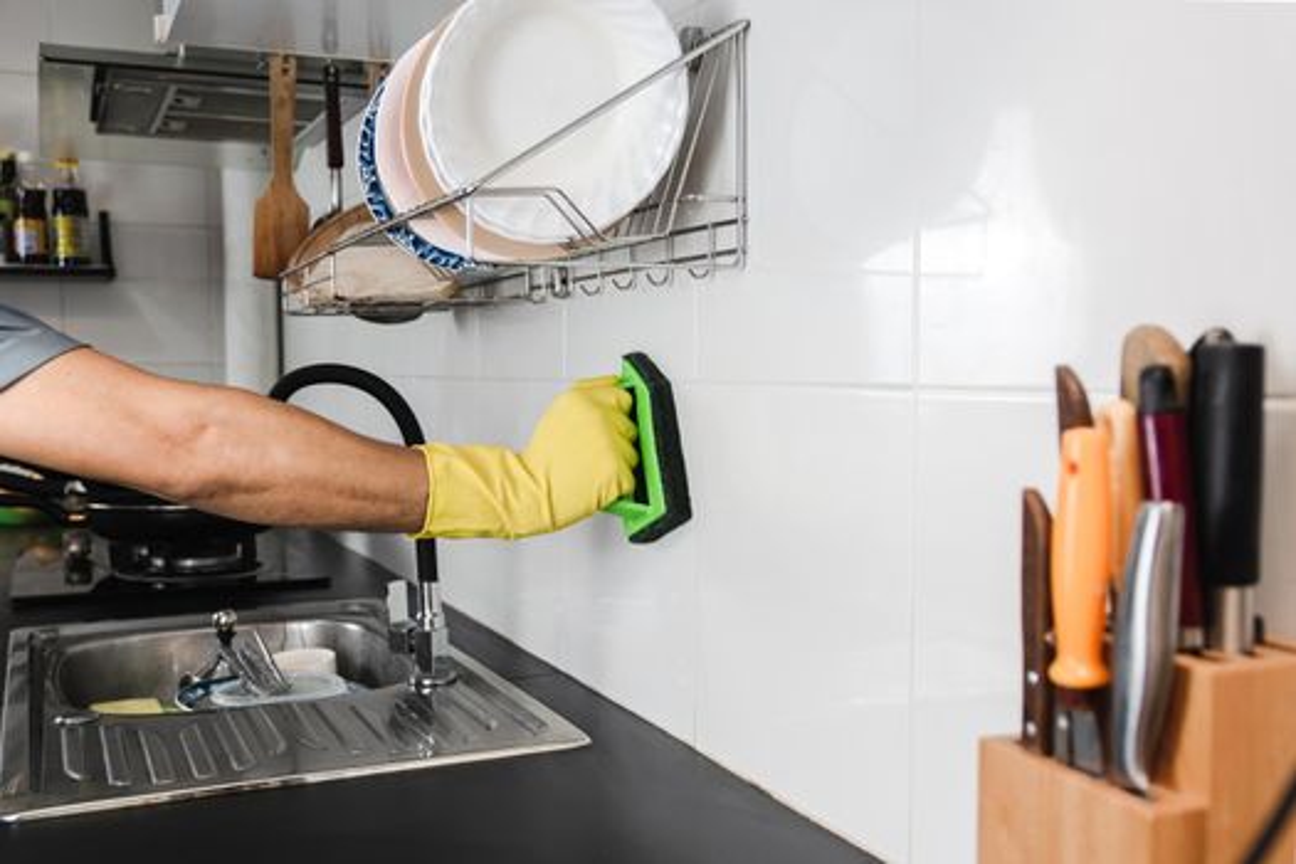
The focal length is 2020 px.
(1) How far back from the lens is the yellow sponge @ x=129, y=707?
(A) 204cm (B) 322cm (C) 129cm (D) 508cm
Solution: (A)
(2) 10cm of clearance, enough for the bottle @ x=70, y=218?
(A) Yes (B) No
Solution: (A)
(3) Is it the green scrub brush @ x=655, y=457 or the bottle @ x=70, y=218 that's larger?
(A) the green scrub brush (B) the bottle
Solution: (B)
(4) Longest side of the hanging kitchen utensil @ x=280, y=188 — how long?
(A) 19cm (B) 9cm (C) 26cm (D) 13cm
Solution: (C)
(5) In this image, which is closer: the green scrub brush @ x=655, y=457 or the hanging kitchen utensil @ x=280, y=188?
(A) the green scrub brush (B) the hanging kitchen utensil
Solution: (A)
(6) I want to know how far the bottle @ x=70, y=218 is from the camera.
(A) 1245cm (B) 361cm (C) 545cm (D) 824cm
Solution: (B)
